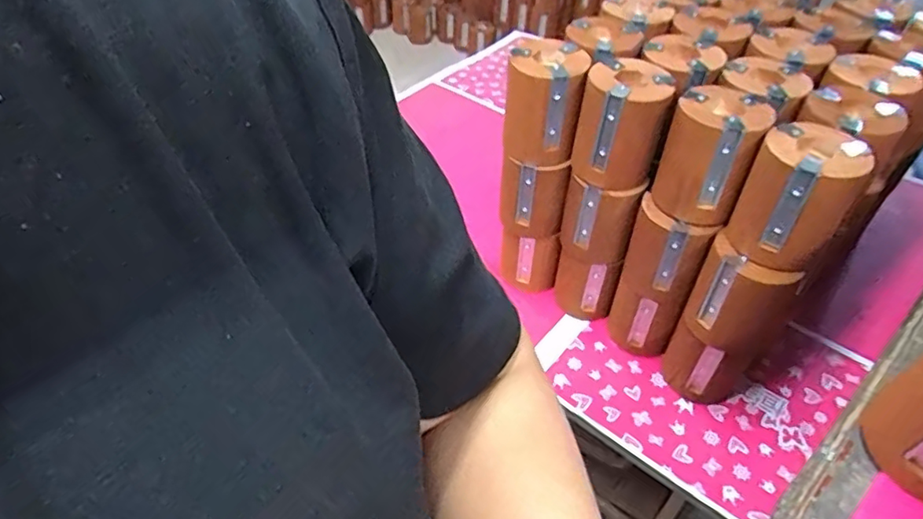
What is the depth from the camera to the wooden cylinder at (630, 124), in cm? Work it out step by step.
Edges: (640, 59), (598, 188)
Real span across the line of sight: about 13.2 cm
Span in the image = sqrt((640 - 598)^2 + (188 - 59)^2) = 136 px
Focal length: about 590 px
Depth = focal length * real span / span in the image = 590 * 13.2 / 136 = 57.3 cm
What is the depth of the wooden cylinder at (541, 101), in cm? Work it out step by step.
Edges: (554, 39), (525, 164)
Real span across the line of sight: about 13.2 cm
Span in the image = sqrt((554 - 525)^2 + (164 - 39)^2) = 128 px
Depth = focal length * real span / span in the image = 590 * 13.2 / 128 = 60.8 cm
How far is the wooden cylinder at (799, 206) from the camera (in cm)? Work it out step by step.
Edges: (833, 128), (769, 269)
Real span across the line of sight: about 13.5 cm
Span in the image = sqrt((833 - 769)^2 + (269 - 128)^2) = 155 px
Depth = focal length * real span / span in the image = 590 * 13.5 / 155 = 51.4 cm
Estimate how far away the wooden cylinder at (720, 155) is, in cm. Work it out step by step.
Edges: (736, 89), (672, 218)
Real span across the line of sight: about 13.3 cm
Span in the image = sqrt((736 - 672)^2 + (218 - 89)^2) = 144 px
Depth = focal length * real span / span in the image = 590 * 13.3 / 144 = 54.5 cm
